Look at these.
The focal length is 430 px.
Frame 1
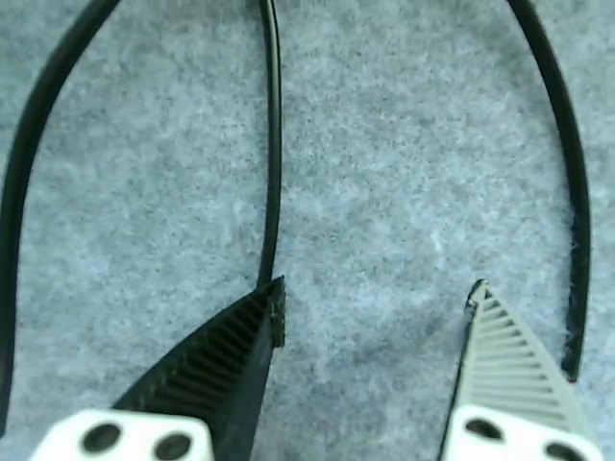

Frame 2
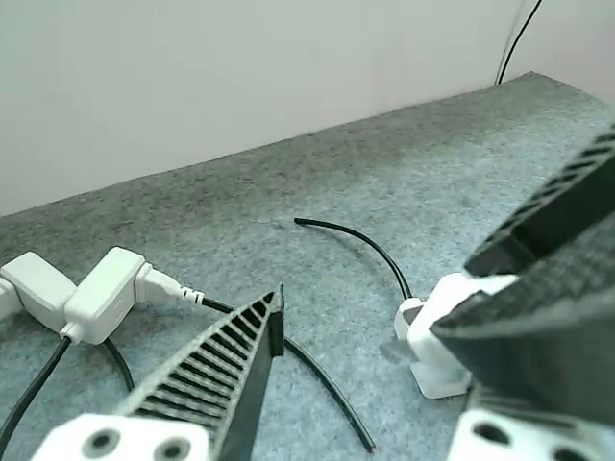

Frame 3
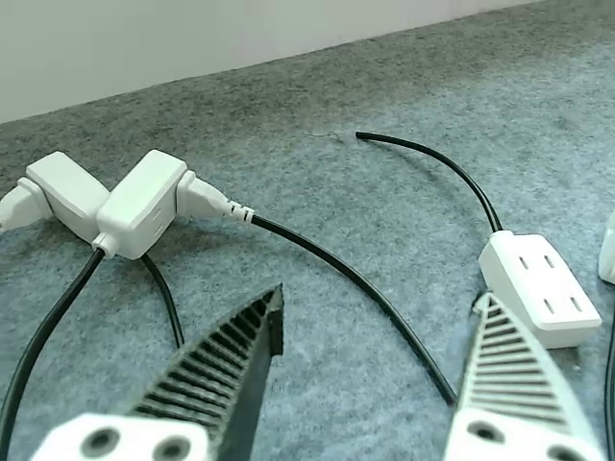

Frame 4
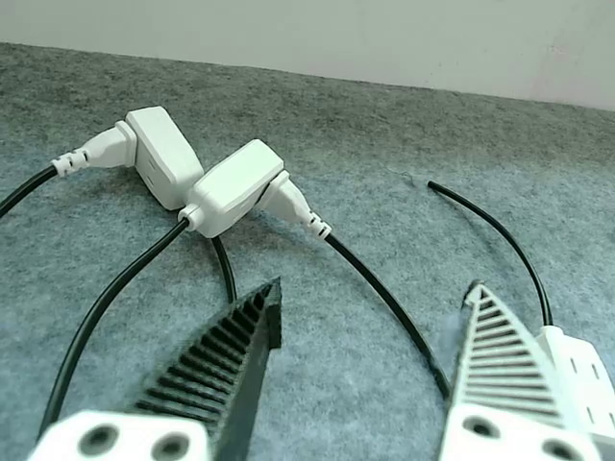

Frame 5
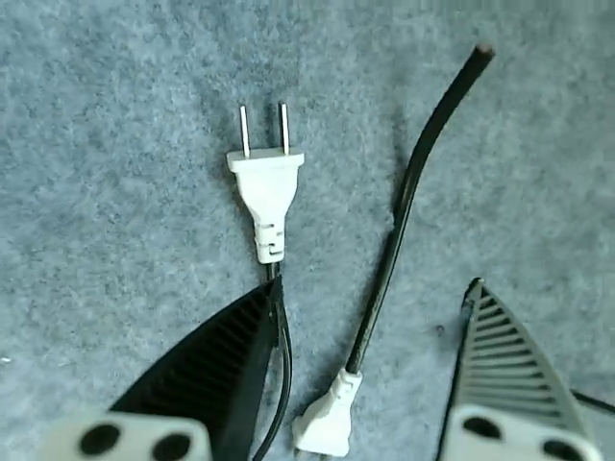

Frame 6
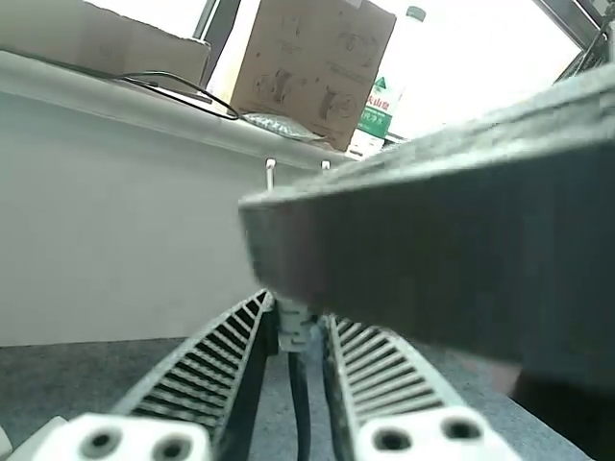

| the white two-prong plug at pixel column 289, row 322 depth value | 12.7 centimetres |
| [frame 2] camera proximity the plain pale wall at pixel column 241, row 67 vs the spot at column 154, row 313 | the spot at column 154, row 313 |
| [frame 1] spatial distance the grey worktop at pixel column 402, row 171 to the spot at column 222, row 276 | 5.8 centimetres |
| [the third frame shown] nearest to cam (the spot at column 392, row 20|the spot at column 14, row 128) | the spot at column 14, row 128 |
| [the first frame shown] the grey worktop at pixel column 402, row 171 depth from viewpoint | 12.1 centimetres |
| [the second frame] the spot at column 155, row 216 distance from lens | 31.6 centimetres |
